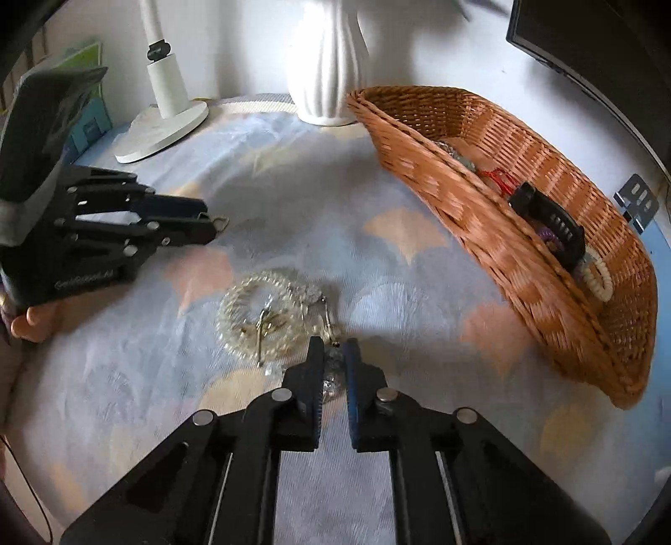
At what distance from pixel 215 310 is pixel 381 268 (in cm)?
10.3

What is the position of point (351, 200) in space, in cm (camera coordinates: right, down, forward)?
(1.3, -6.0, 19.0)

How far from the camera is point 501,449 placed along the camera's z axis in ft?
0.159

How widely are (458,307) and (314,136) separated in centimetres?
21.8

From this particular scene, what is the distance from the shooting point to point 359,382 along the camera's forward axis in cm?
8.9

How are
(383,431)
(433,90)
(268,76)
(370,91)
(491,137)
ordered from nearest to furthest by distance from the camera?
(383,431)
(370,91)
(433,90)
(491,137)
(268,76)

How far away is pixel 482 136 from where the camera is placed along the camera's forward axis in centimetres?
22.6

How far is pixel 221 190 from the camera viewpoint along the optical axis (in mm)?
196

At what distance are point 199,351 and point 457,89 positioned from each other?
0.334 meters

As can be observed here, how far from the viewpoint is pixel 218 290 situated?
0.147 m

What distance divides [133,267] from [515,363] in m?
0.221

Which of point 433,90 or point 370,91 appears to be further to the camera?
point 433,90

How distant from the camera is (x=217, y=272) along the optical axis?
0.153 m

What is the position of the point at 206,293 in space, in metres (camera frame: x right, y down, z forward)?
(-0.078, 0.009, 0.145)

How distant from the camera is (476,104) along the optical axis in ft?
0.691

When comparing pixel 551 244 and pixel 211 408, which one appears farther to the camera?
pixel 551 244

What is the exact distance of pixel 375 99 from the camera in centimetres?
17.4
